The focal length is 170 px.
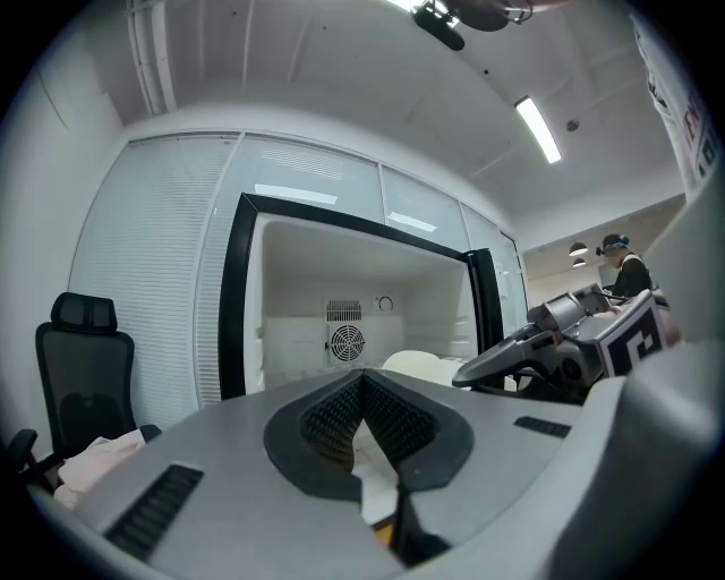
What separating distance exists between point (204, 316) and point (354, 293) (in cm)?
73.8

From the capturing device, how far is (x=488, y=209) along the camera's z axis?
89.67 inches

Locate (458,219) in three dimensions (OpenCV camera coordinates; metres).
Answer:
(1.073, -0.762, 1.690)

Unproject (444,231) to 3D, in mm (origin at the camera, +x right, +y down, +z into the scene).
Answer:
(788, -532, 1497)

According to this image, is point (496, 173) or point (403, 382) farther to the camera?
point (496, 173)

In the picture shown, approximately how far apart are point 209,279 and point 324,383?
90.7 cm

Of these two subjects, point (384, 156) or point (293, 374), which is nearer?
point (293, 374)

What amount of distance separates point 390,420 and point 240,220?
19.1cm

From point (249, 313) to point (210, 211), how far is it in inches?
40.11

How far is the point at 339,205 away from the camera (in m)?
1.047

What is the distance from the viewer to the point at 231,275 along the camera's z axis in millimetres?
121

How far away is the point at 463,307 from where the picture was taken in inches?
12.36

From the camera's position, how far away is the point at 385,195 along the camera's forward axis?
124.9 centimetres

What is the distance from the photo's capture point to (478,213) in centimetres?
202.2

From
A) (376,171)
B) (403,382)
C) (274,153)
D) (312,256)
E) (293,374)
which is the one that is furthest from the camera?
(376,171)

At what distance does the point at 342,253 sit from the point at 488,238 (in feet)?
8.497

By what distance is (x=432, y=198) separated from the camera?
5.069ft

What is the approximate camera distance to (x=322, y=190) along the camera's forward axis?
1.020 metres

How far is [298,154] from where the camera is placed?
100.8 cm

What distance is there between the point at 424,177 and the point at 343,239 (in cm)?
191.6

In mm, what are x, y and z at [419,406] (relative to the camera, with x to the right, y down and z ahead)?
(25, 51, 63)

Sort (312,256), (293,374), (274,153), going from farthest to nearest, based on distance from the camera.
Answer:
(274,153), (293,374), (312,256)

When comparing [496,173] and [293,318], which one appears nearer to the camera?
[293,318]
